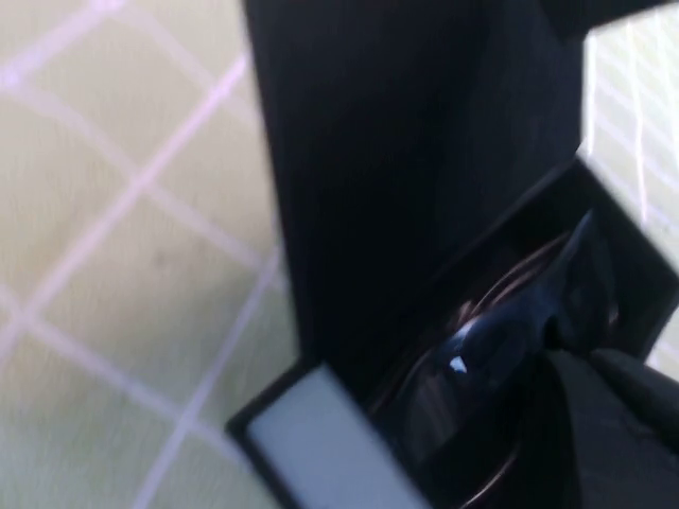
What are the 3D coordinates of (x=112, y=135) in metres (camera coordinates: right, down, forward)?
(-0.056, -0.032, 0.162)

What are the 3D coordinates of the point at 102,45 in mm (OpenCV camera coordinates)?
(-63, -59, 174)

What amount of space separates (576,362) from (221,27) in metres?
0.157

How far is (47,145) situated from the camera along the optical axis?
149 mm

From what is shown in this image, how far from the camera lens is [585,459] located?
77 millimetres

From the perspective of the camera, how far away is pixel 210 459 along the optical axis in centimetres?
13.5

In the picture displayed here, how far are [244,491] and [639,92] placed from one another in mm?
400

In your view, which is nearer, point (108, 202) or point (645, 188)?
point (108, 202)

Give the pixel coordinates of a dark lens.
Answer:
(494, 333)

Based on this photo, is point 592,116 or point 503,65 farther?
point 592,116

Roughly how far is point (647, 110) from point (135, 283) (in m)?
0.385

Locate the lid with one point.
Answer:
[371,159]

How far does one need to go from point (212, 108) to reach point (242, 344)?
7.4 centimetres

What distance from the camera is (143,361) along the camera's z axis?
0.451 feet

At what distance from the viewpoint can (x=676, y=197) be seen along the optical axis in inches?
15.20

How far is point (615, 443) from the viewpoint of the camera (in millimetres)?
81

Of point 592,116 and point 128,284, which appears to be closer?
point 128,284

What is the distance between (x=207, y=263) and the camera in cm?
15.9

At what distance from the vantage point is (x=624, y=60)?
446 mm
